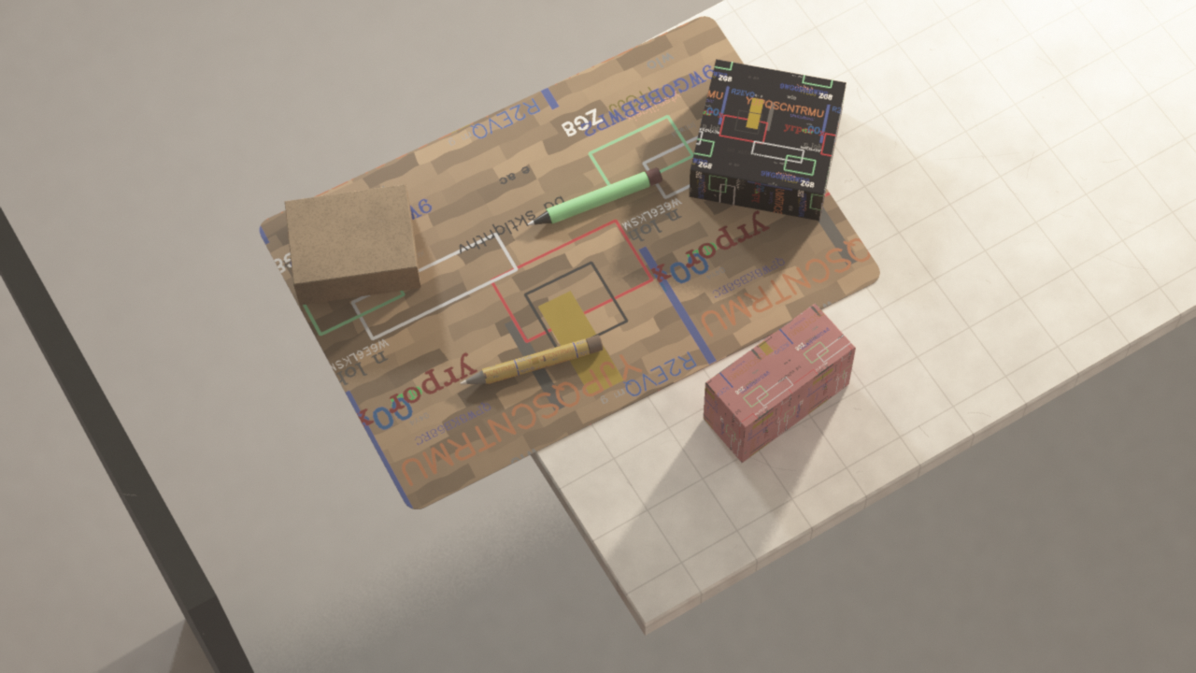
Q1. what is distance of the box at 778,382 to the camera
A1. 2.05 metres.

Q2. The box at 778,382: how long?
A2. 0.14 metres.

Q3. How far into the scene is the marker at 599,197, counting from the camera?
A3. 2.20 metres.

Q4. How far would I have to move to get from the box at 778,382 to the marker at 599,197 in a straight line?
A4. 0.28 metres.

